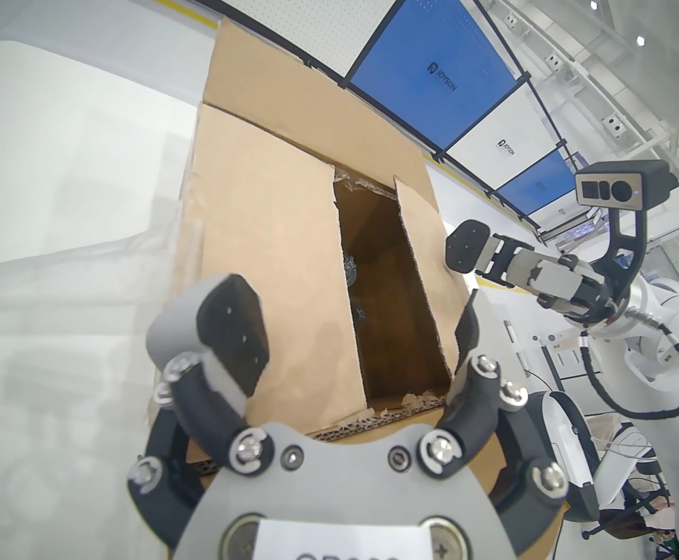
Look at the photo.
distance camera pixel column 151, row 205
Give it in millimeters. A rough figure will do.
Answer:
Approximately 286 mm.
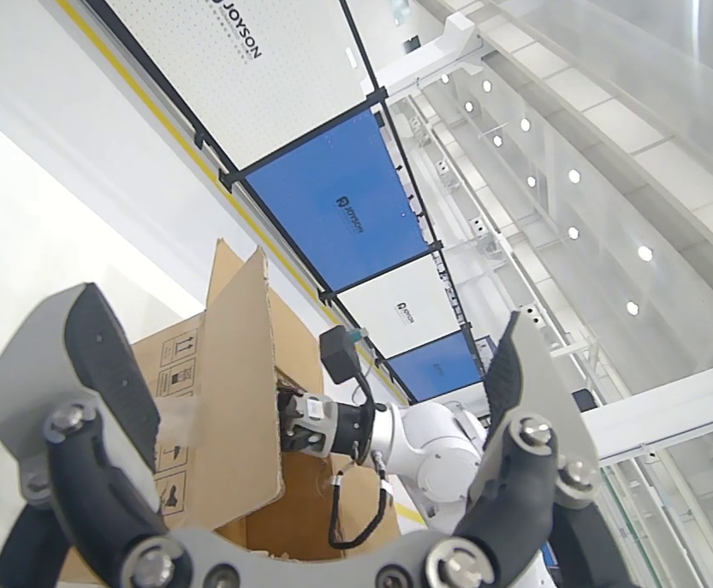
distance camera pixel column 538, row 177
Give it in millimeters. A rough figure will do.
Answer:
Approximately 8327 mm.
